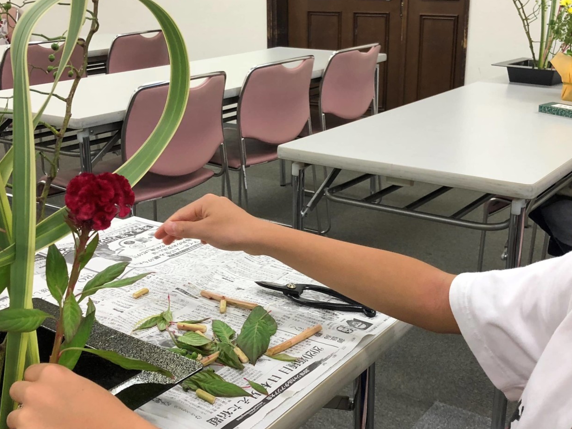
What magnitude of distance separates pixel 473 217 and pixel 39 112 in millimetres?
2935

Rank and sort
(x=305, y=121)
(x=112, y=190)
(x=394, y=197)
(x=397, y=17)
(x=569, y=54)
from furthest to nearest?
(x=397, y=17)
(x=394, y=197)
(x=305, y=121)
(x=569, y=54)
(x=112, y=190)

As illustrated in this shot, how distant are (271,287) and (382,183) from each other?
9.26 feet

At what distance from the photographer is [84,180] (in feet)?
1.85

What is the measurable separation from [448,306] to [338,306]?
15cm

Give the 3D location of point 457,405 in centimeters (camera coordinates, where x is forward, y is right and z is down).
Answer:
(186, 47, 52)

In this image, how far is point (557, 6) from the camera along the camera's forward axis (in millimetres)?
3321

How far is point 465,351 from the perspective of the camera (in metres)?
2.12

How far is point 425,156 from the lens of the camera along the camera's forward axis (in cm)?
167

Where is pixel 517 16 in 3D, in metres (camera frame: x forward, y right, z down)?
(4.49, 1.54, -1.31)

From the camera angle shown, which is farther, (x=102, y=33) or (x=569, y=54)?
(x=102, y=33)

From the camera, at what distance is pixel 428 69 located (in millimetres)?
4933

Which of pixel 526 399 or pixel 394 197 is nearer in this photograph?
pixel 526 399

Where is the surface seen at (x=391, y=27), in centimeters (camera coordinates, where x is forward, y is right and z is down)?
(502, 78, -139)

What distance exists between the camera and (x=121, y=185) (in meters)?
0.58

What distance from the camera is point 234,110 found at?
316cm

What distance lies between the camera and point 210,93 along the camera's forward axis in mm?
2429

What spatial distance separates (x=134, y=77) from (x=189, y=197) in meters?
0.92

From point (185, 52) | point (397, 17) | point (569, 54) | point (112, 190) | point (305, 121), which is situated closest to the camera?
point (112, 190)

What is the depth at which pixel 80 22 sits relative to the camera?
658 millimetres

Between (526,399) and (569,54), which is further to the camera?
(569,54)

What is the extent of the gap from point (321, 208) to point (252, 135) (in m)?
0.75

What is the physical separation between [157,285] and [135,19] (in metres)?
5.37
